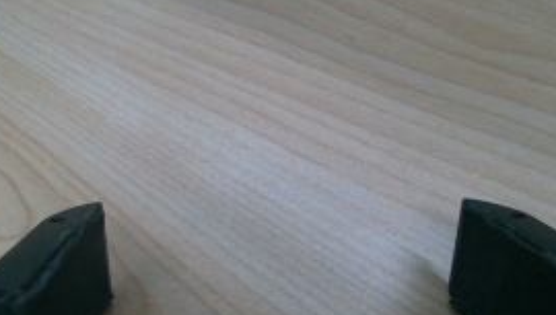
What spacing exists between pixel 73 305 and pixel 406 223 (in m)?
0.079

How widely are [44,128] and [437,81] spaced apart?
11.6cm

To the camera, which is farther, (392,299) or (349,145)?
(349,145)

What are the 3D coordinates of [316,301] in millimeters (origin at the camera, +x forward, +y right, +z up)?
(100, 9, -33)

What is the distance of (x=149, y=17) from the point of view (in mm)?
149

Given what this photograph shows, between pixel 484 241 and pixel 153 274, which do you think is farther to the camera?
pixel 153 274

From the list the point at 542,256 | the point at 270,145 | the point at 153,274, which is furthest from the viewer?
the point at 270,145

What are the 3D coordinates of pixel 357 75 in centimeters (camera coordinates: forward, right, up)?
(14.0, 2.4, 2.5)

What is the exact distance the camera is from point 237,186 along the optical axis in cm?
11.6

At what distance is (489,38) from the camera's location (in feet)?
0.500

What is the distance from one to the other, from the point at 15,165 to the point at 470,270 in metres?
0.111

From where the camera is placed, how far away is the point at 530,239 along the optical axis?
7.1 cm

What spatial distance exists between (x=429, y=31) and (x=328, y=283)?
93 millimetres

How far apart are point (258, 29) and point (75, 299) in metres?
0.106

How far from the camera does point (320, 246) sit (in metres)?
0.108

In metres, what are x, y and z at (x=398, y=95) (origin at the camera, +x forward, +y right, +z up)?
(0.136, 0.035, 0.018)

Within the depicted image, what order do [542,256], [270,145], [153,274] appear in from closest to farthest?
[542,256] → [153,274] → [270,145]

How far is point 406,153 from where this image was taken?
0.410 feet

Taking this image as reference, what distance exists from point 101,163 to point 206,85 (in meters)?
0.039

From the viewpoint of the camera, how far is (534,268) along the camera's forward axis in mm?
69

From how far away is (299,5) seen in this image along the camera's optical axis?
6.15 inches

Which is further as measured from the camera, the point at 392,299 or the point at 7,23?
the point at 7,23

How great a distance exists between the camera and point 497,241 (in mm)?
77
